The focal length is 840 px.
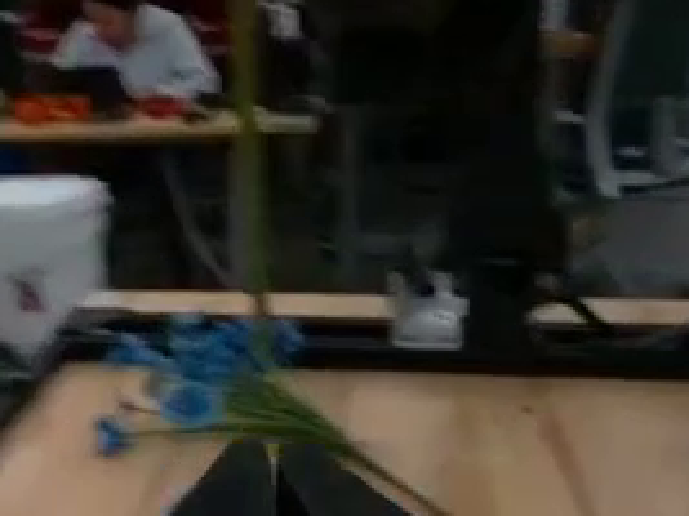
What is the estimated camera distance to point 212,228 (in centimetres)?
320.0

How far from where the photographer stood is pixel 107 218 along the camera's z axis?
8.418 ft

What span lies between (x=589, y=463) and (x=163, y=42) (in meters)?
2.666

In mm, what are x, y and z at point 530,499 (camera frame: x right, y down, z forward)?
(110, 146, 515)

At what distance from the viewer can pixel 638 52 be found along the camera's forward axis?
286.1 centimetres

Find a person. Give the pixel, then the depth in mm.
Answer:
(138, 45), 2937 mm

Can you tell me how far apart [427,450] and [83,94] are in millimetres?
2528

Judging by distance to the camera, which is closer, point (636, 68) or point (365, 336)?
point (365, 336)

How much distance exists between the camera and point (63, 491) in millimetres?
506

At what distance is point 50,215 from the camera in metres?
2.328

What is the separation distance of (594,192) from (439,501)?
259.5 centimetres

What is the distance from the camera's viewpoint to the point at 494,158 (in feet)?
2.065

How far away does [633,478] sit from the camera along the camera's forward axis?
0.541m

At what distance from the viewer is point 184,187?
3118 mm

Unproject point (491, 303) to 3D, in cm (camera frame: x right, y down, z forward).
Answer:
(11.2, 3.7, 68.3)

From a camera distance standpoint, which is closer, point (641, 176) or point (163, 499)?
point (163, 499)

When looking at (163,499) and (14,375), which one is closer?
(163,499)

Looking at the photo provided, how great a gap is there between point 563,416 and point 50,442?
0.367 metres
